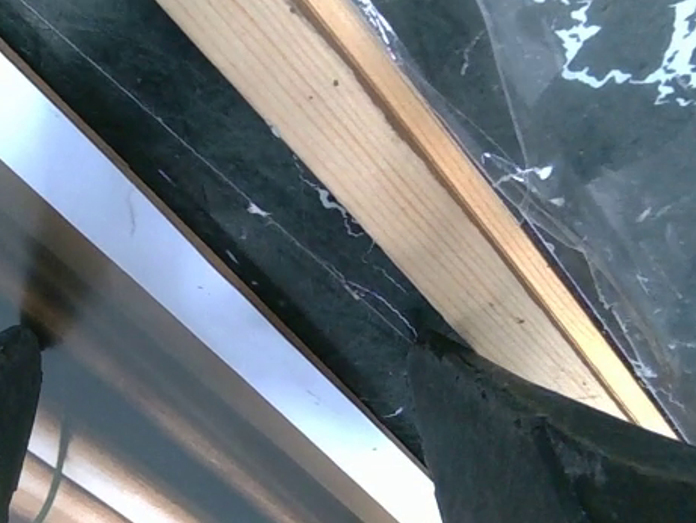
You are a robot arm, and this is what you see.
Q1. distance from camera to the point at (201,253)? [centimeters]
A1. 13.3

Q2. What is the distance between the camera and the point at (397,221)? [centimeters]
A2. 13.4

Q3. Let me check the distance from the point at (512,342) to the point at (397,221). [centimeters]
A3. 4.3

Q4. Find out if the point at (165,263) is farther than 7 cm from the camera
Write 1 for yes and 0 for no.
A4. 1

Q5. Camera-to-point at (280,355) range? [centimeters]
A5. 15.1

Q6. How far does the point at (668,229) lie from the point of view of this shot? [centimeters]
A6. 14.3

Q7. What depth would a depth sensor at the camera report for the point at (334,35)? [centimeters]
A7. 11.2

